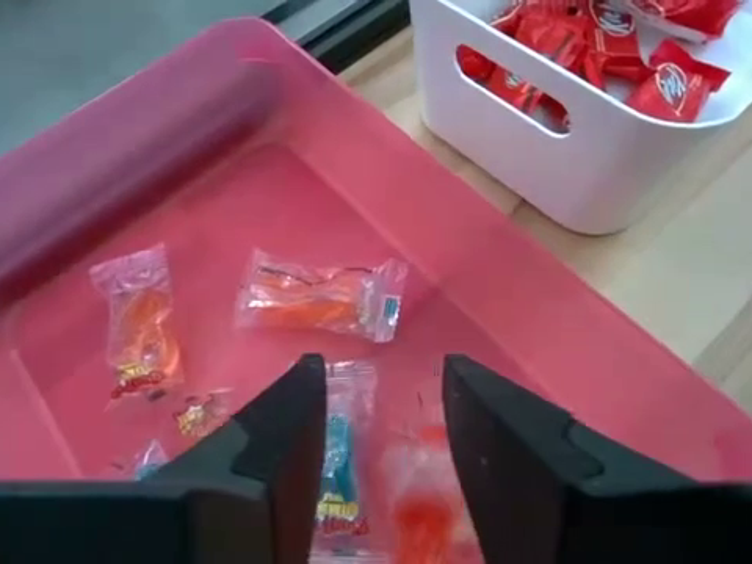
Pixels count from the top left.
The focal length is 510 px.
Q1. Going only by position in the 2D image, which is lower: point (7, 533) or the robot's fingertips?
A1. Point (7, 533)

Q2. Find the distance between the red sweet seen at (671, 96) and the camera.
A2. 21.7 centimeters

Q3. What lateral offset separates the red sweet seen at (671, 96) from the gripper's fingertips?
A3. Right: 13.3 centimeters

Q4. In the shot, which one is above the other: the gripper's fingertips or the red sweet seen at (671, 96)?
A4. The red sweet seen at (671, 96)

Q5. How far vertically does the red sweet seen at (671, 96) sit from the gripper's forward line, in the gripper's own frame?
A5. Up: 5.9 centimeters

